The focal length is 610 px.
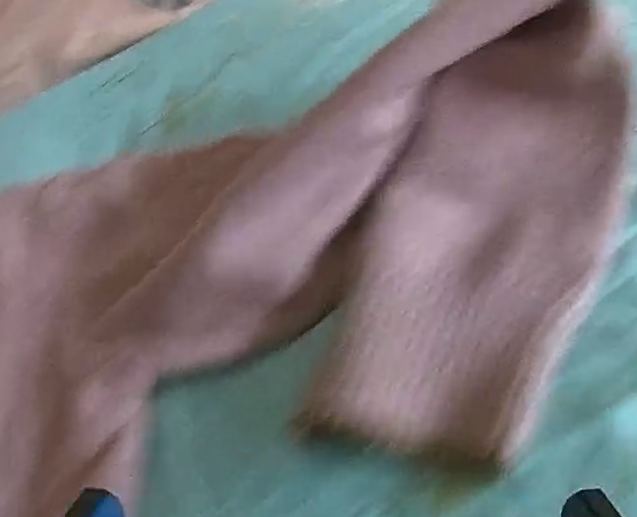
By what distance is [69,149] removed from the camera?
1.320 feet

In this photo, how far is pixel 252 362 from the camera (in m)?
0.214

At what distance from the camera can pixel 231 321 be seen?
0.231 metres

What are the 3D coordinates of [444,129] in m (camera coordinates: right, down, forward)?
(0.049, -0.052, 0.237)

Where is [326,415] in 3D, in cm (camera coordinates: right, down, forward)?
(0.2, 4.7, 18.0)

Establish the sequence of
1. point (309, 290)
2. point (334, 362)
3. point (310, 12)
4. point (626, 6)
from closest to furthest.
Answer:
point (334, 362) < point (309, 290) < point (626, 6) < point (310, 12)

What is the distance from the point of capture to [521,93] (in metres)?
0.233

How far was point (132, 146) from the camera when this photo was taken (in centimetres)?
37.2

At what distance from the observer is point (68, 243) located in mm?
313

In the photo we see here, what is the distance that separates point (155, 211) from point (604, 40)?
224mm

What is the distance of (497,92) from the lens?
0.773ft

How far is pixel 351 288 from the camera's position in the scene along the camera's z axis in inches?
8.29

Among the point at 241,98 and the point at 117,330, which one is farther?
the point at 241,98

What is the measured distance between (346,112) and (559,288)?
10.4 centimetres

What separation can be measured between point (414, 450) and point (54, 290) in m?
0.215

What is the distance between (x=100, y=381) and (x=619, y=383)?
190 mm

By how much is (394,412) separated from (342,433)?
0.017 metres

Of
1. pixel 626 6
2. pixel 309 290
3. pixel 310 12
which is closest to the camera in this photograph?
pixel 309 290

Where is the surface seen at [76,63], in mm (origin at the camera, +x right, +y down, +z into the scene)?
(-212, -176, 488)

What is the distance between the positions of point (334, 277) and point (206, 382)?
2.39 inches

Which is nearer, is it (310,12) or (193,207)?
(193,207)

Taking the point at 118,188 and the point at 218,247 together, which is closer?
the point at 218,247

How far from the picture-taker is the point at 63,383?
0.240 metres
